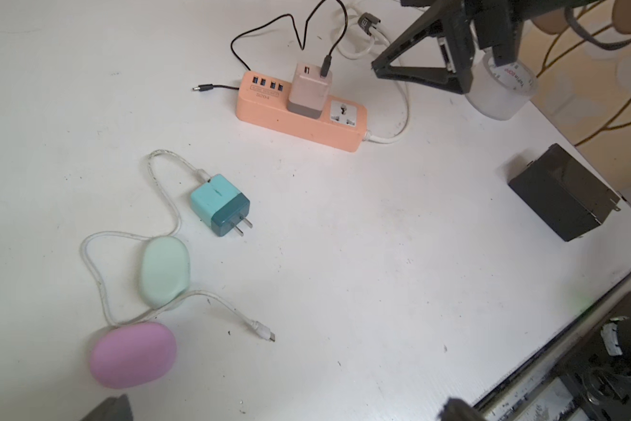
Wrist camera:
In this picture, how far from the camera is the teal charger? roughly 30.1 centimetres
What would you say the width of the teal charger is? roughly 4.9 centimetres
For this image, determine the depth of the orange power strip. roughly 37.9 centimetres
